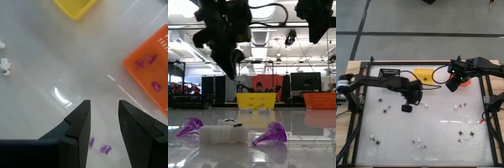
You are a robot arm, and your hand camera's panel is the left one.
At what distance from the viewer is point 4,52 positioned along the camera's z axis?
32.5 centimetres

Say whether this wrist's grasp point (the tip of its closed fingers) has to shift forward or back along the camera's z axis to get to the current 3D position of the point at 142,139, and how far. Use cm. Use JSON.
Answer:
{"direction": "back", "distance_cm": 3.9}

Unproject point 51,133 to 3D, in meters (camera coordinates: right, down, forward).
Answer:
(-0.014, 0.020, 0.064)

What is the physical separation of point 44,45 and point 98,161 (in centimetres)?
27.4

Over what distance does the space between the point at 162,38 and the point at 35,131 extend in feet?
1.07

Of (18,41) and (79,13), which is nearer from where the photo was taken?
(79,13)

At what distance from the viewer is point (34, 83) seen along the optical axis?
326mm

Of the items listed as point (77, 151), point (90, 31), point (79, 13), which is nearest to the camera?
point (77, 151)

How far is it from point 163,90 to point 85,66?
177 mm

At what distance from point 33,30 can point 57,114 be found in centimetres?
18.3

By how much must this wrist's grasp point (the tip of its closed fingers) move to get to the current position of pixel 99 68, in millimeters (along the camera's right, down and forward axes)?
(15, -51, 213)

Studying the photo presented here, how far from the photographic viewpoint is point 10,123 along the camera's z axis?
330 mm

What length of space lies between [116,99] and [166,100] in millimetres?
110

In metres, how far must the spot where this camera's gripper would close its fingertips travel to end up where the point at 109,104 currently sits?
0.22

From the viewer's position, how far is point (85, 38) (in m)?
0.32

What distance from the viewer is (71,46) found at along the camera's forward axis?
1.054ft

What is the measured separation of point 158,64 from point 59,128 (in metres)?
0.31

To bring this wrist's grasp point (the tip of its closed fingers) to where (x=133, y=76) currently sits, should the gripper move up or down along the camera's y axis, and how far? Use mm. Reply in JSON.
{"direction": "up", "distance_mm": 32}

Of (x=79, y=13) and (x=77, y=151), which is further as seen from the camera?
(x=79, y=13)

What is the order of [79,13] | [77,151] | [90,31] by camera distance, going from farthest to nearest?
[90,31] > [79,13] > [77,151]

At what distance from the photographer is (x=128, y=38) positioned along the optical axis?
0.32m

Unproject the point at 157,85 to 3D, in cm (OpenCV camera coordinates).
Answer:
(15.8, 0.4, 31.6)

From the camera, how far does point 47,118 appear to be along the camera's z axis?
1.075ft

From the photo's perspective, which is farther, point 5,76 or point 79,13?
point 5,76

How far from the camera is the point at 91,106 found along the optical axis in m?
0.33

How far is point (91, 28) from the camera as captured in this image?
1.047 ft

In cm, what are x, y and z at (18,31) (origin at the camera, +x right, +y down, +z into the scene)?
(-13.5, -11.0, 32.3)
